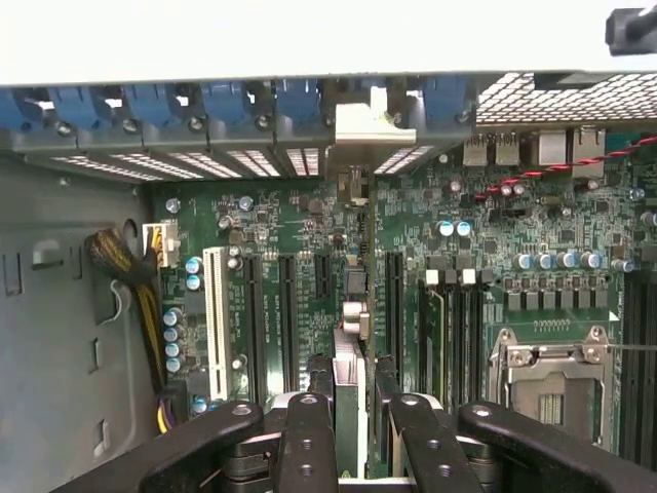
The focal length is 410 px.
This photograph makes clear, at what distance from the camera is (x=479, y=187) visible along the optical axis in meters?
0.233

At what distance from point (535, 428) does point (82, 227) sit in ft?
0.592

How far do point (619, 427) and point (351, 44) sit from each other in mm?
284

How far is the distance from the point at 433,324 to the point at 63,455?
0.175 m

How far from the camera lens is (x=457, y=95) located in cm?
11.2

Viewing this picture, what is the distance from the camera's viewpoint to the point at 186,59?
0.081 m

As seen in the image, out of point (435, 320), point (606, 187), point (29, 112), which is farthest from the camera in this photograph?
point (606, 187)

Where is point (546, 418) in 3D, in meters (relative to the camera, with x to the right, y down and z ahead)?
(0.133, 0.101, 0.242)

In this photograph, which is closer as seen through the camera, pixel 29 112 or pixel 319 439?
pixel 319 439

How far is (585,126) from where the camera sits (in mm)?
203

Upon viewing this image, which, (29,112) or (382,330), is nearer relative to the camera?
(29,112)

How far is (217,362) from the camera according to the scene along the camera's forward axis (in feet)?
0.743

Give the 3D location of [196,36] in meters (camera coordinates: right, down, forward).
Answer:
(-0.026, -0.043, 0.081)

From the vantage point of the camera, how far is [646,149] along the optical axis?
9.04 inches

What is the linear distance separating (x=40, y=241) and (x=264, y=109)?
0.098 meters

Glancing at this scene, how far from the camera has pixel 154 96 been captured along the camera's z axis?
0.357 ft

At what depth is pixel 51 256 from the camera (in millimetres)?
151

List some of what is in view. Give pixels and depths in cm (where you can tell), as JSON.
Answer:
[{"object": "green motherboard", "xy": [277, 236], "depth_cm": 23.3}, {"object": "gpu", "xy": [350, 344]}]
